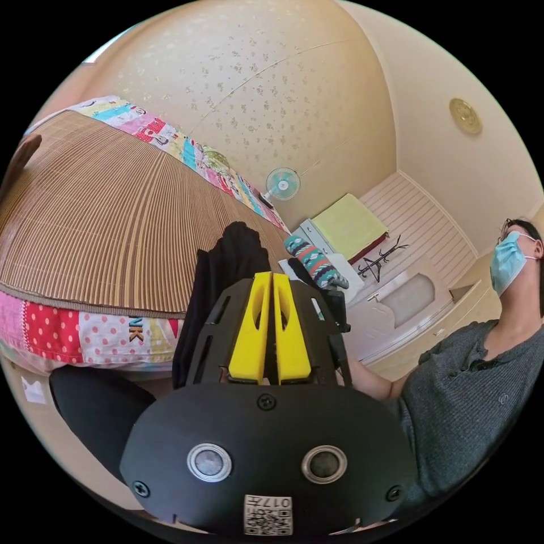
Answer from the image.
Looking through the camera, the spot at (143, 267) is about 0.24 m away.
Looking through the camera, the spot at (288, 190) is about 1.56 m away.
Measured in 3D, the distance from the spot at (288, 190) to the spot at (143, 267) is 1.65 m.
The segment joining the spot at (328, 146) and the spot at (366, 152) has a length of 0.81 m.
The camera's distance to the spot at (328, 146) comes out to 1.57 m.
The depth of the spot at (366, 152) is 1.77 m.
